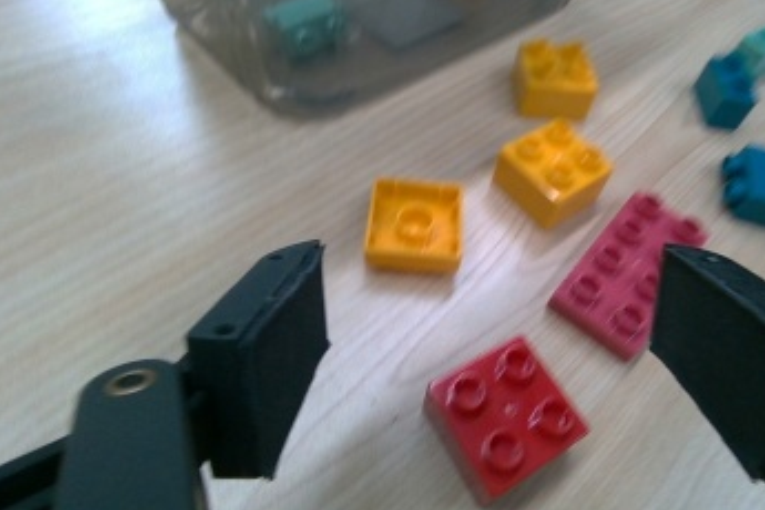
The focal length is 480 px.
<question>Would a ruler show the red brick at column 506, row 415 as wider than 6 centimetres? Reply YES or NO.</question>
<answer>NO</answer>
